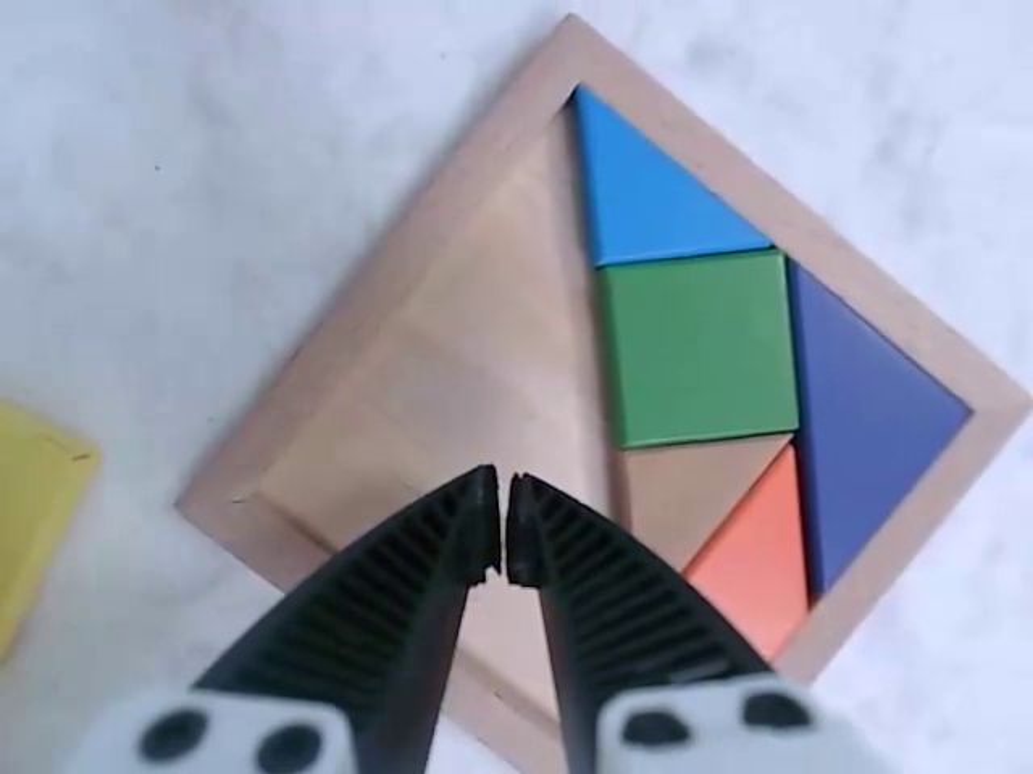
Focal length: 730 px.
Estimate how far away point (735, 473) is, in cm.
14.1
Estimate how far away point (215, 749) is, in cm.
7.0
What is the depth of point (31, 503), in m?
0.138
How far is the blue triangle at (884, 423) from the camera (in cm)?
14.6
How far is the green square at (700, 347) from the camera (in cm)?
14.0
